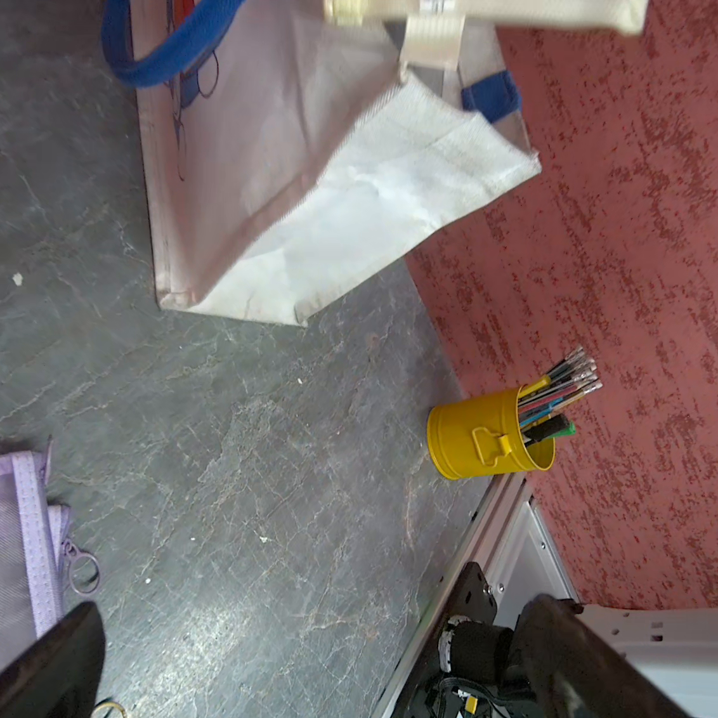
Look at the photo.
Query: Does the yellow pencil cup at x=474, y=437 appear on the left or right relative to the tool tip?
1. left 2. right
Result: 2
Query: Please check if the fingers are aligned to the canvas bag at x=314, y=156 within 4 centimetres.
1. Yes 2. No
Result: 2
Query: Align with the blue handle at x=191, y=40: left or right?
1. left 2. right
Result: 1
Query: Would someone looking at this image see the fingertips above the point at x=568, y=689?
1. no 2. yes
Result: 2
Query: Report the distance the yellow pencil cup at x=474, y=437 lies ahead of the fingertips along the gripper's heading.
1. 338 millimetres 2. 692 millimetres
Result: 1
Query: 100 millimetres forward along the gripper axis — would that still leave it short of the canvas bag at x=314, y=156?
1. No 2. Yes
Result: 2
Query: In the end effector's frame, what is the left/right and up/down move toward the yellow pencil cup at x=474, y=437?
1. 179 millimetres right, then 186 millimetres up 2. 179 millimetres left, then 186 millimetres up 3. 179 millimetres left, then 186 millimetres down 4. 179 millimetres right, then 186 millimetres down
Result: 4
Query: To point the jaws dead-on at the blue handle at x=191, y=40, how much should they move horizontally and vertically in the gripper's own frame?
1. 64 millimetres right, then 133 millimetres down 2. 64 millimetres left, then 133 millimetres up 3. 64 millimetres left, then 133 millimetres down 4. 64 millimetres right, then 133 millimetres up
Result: 2
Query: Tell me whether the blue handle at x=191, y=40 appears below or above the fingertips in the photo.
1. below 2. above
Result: 2
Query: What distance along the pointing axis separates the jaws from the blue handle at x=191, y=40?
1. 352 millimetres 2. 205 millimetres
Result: 2
